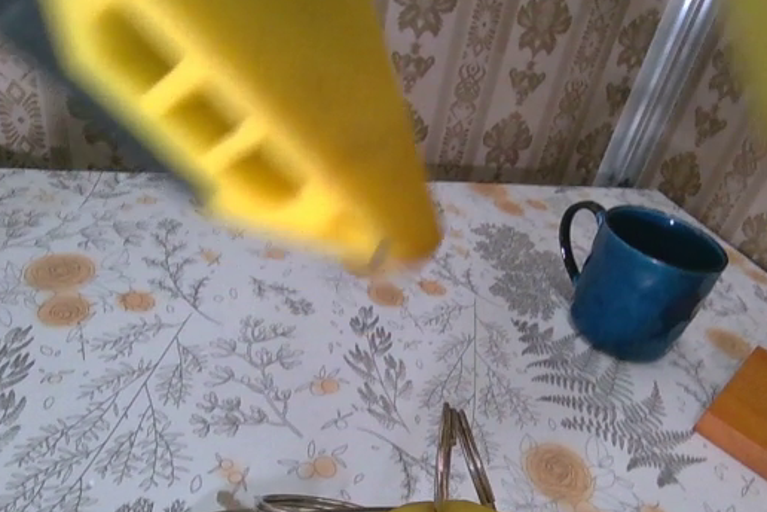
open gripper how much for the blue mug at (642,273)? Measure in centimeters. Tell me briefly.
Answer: 11.7 cm, roughly.
